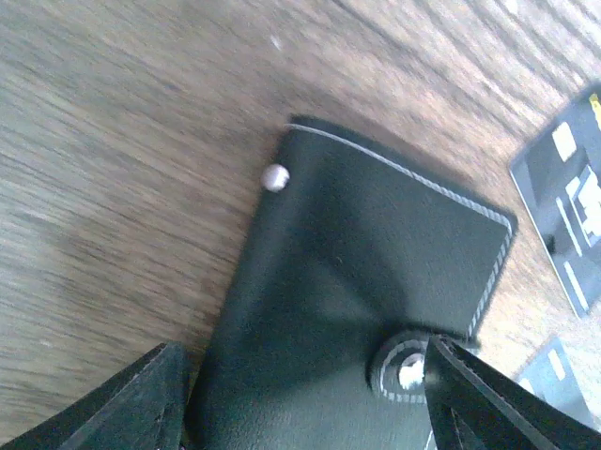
(1) Which side border of the image, left or right, has more space between it and the black Vip card @ (556,172)?
Solution: left
(2) If the black Vip card @ (556,172) were pushed to the right in the image, would it end up nearer the photo's centre?
Solution: no
